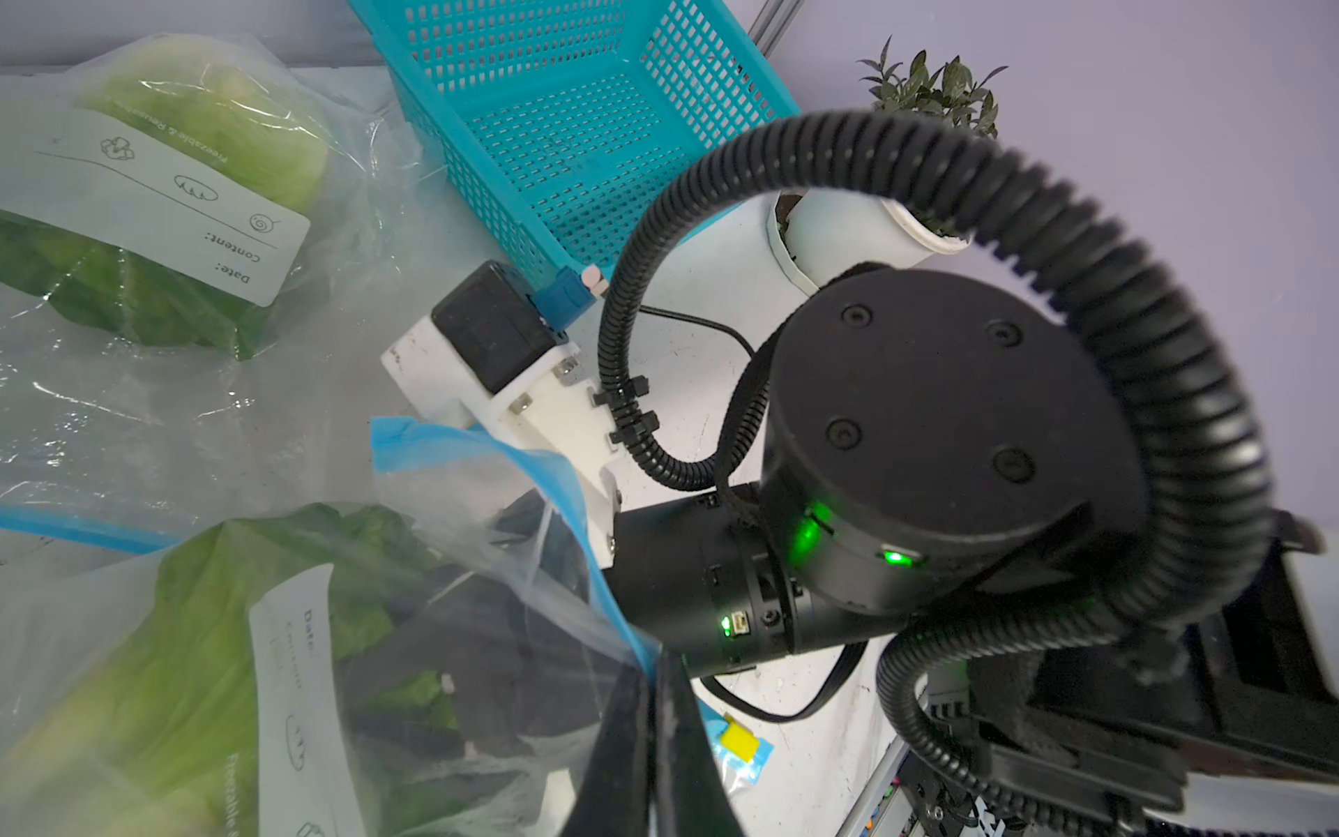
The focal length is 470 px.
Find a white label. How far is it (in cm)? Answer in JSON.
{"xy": [206, 242], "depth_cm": 22.8}
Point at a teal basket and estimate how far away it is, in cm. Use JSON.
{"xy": [565, 102], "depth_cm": 48.0}
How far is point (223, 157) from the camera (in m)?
0.239
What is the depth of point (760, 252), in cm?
55.2
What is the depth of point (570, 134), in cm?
47.0
